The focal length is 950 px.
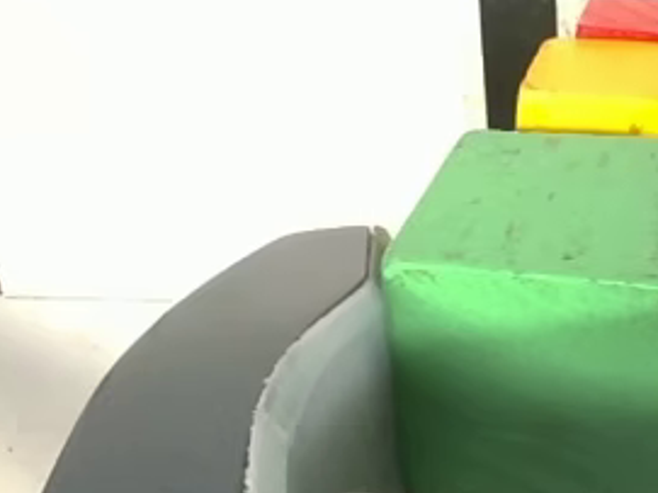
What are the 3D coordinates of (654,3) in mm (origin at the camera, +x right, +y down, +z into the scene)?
(70, -52, 204)

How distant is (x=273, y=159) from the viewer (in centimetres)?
26.0

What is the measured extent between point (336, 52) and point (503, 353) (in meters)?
0.153

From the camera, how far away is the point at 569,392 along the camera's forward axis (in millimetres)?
102

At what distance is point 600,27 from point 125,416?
5.12 inches

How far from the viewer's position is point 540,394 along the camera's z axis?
0.103 meters

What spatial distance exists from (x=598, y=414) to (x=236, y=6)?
0.566 feet

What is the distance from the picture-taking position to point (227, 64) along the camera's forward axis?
25.3cm

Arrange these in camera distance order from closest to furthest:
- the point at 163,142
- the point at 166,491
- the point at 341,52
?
1. the point at 166,491
2. the point at 341,52
3. the point at 163,142

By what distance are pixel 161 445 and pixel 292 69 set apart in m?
0.175

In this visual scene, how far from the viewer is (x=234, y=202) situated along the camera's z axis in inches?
10.61

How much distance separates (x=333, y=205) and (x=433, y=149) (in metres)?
0.033

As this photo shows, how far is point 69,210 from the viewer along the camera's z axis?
0.946 feet

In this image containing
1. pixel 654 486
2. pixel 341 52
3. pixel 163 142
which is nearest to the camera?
pixel 654 486

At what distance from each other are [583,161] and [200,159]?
0.536 ft

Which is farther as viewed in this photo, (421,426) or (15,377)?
(15,377)

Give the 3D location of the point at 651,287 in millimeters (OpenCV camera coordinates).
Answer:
(33, 4, 95)

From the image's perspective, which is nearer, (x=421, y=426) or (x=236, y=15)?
(x=421, y=426)

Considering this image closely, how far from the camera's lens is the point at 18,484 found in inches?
13.65

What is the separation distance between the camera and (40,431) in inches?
13.06

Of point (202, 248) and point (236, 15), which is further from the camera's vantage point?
point (202, 248)

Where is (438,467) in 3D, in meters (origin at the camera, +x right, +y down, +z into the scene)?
(0.013, 0.027, 0.112)

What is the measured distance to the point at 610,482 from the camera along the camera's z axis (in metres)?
0.105
